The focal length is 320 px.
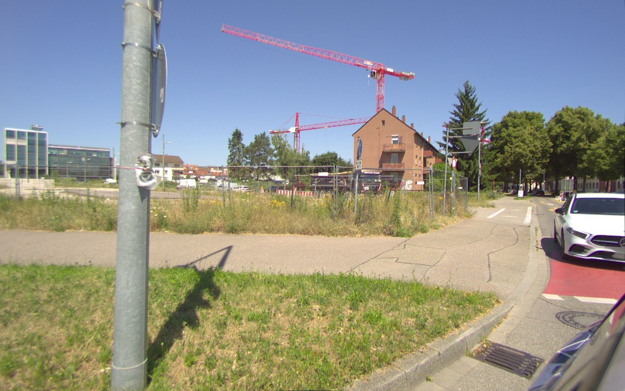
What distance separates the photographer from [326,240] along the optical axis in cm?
823

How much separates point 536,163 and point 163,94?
7072 centimetres

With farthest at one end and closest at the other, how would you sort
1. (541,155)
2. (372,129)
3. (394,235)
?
1. (541,155)
2. (372,129)
3. (394,235)

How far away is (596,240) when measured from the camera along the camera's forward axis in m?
6.39

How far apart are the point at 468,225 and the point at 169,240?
976 centimetres

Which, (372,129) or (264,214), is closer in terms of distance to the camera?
(264,214)

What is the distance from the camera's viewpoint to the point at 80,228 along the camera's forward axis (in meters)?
9.62

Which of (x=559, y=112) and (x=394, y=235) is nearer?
(x=394, y=235)

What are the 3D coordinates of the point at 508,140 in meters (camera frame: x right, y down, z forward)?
(42.16, -10.37, 68.02)

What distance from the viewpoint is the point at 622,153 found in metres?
37.7

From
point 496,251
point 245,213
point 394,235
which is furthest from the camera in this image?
point 245,213

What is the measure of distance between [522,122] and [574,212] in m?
73.2

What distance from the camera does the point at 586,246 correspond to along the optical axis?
6525 millimetres

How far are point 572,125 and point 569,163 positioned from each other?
7.06m

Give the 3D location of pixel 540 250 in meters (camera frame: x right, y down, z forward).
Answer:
(5.74, 1.40, 7.98)

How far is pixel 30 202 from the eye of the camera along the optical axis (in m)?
10.3

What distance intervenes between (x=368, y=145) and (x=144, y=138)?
50.3 metres

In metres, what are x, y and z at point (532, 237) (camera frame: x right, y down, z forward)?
(6.48, 1.28, 9.33)

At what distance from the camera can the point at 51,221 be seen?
31.2 feet

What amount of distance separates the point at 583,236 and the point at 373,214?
4875 mm

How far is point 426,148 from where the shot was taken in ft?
190

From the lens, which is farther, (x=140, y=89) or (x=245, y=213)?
(x=245, y=213)

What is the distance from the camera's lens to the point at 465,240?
8.88 metres
